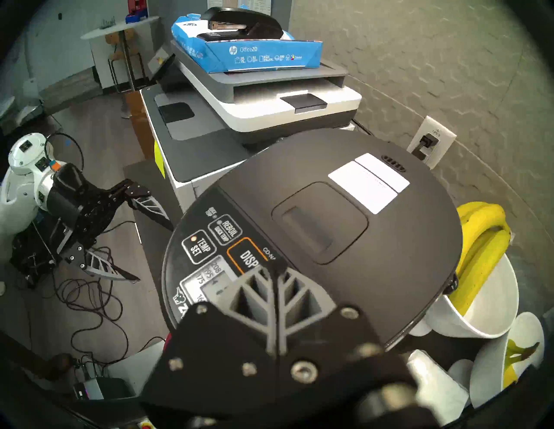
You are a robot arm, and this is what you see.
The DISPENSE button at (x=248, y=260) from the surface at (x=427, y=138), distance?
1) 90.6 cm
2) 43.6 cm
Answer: 2)
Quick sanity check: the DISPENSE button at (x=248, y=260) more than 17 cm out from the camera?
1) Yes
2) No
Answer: 2)
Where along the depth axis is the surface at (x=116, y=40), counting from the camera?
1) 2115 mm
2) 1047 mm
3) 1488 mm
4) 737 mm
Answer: 1)
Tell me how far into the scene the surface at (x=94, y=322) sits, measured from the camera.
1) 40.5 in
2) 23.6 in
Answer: 1)
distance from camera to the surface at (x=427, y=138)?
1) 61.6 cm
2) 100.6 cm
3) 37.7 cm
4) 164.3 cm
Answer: 3)
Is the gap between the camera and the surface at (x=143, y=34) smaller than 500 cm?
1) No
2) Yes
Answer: 2)
